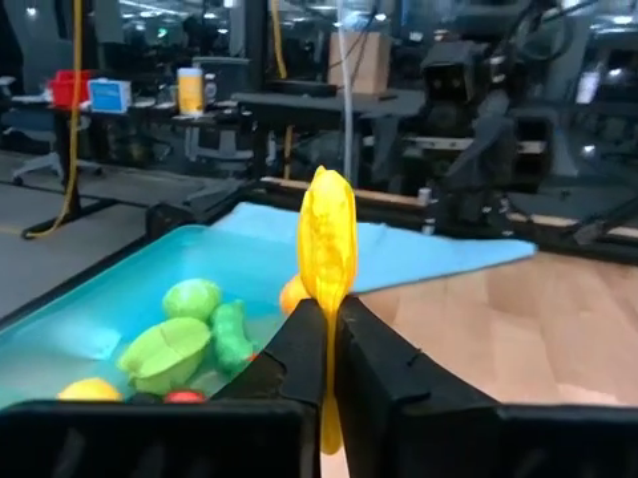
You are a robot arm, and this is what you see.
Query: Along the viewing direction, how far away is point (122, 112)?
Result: 197.7 cm
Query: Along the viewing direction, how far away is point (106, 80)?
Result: 200.6 cm
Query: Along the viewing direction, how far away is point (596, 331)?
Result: 44.8 cm
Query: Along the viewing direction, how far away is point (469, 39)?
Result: 42.9 cm
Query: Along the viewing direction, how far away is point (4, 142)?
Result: 367.1 cm
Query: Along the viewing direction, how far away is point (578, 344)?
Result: 42.3 cm
